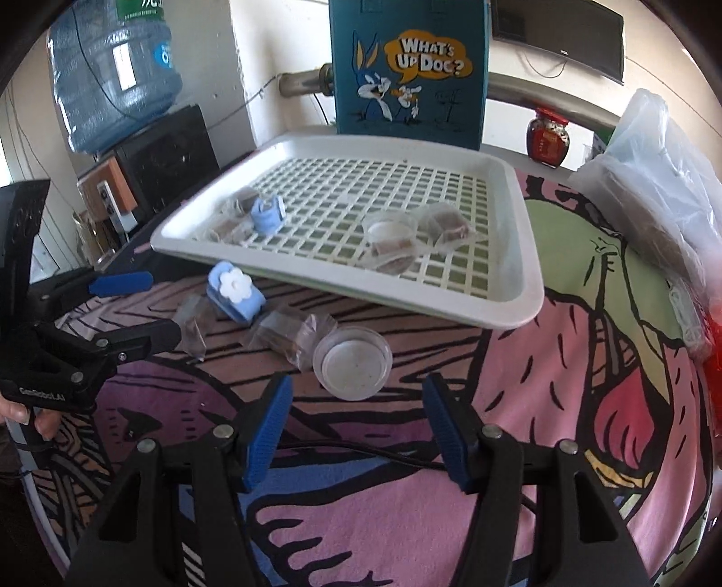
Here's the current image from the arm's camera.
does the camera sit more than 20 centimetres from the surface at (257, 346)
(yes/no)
no
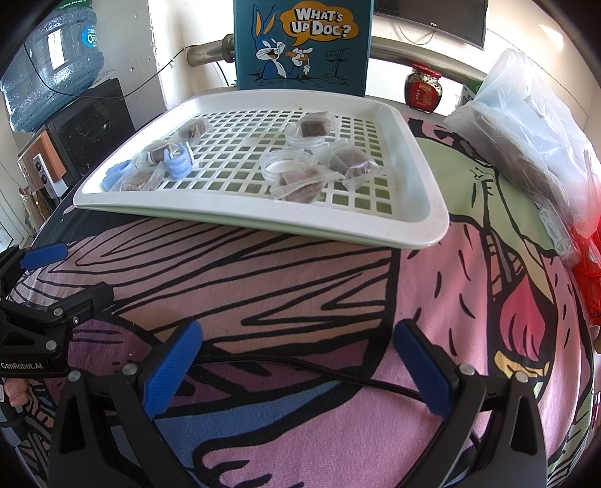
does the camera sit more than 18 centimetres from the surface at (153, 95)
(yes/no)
yes
